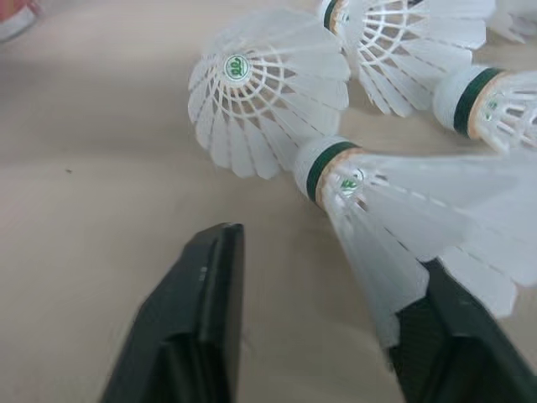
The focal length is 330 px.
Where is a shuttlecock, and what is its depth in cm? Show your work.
Pixel: (267, 86)
Edges: (202, 145), (335, 37)
Size in the image = √((335 − 202)² + (145 − 37)²) = 171 px
True size ≈ 7.5 cm
Depth = focal length × true size ÷ size in the image = 330 × 7.5 ÷ 171 = 14.5 cm
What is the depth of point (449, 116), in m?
0.133
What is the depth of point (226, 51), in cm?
14.9
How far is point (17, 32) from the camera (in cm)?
26.2
